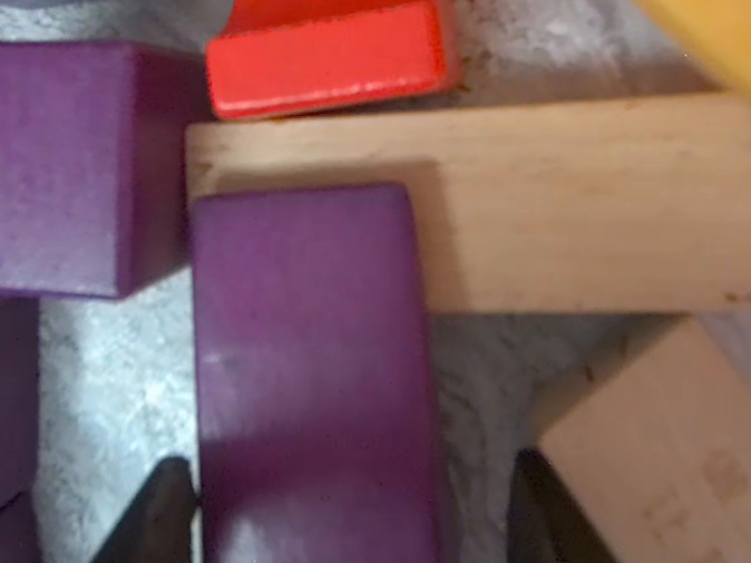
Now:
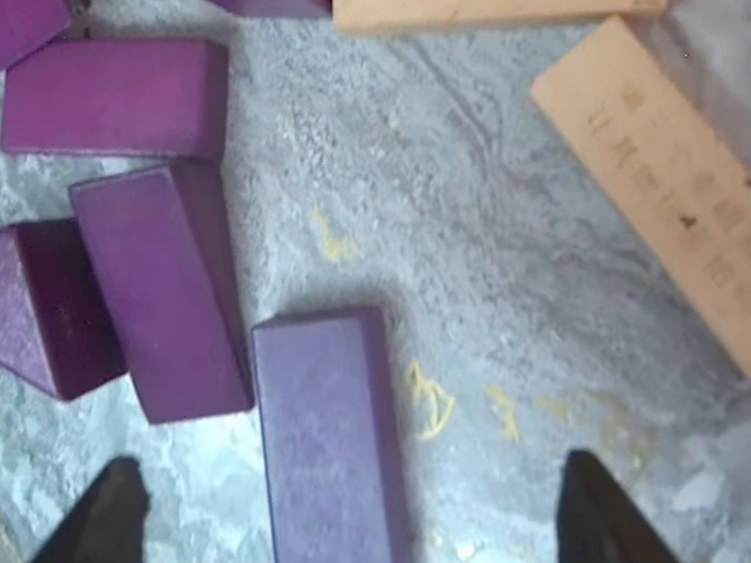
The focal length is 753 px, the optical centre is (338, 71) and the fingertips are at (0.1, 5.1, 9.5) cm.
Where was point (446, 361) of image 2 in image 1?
out of view
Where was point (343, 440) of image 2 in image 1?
out of view
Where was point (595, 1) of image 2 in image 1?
[657, 293]
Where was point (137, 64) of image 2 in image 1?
out of view
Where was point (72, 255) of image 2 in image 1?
out of view
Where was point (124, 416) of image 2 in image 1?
out of view
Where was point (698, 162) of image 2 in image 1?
out of view
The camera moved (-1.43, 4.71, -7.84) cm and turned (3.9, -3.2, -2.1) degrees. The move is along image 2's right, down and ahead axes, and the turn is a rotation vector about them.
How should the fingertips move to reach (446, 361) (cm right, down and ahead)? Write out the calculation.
Match in image 1: out of view, so can't triangulate
Depth ≈ 18.0 cm
Right of the camera ≈ 2.6 cm
Down from the camera ≈ 6.5 cm
Offset = (right, down, depth) - fingertips = (2.6, 6.5, 18.0) - (0.1, 5.1, 9.5) = (2.5, 1.4, 8.5) cm
Between the fingers? no
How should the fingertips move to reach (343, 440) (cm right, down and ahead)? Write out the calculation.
Match in image 1: out of view, so can't triangulate
Depth ≈ 16.9 cm
Right of the camera ≈ 0.1 cm
Down from the camera ≈ 7.8 cm
Offset = (right, down, depth) - fingertips = (0.1, 7.8, 16.9) - (0.1, 5.1, 9.5) = (0.0, 2.7, 7.4) cm
Between the fingers? no
